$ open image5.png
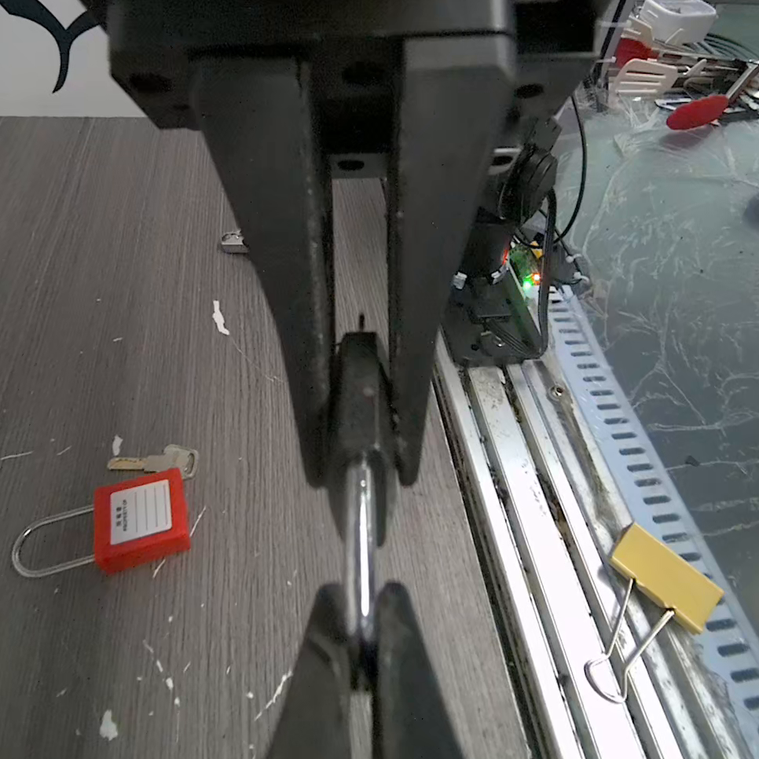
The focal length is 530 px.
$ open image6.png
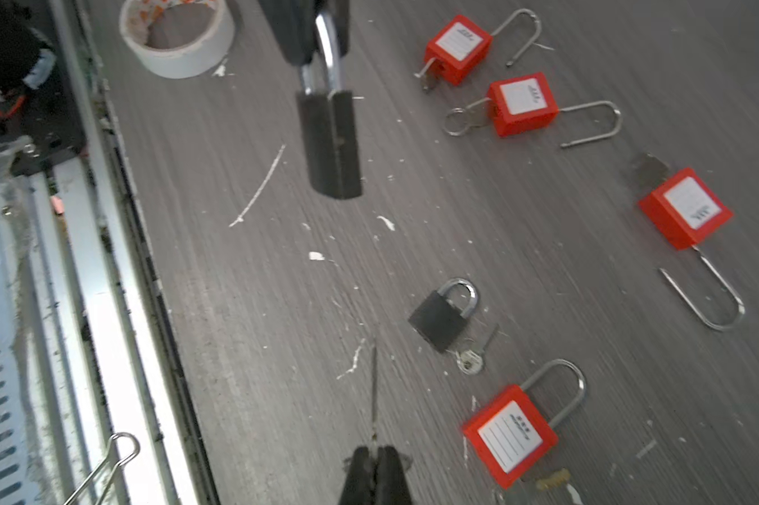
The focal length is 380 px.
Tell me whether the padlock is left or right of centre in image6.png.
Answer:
Right.
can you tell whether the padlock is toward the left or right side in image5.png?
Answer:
Left.
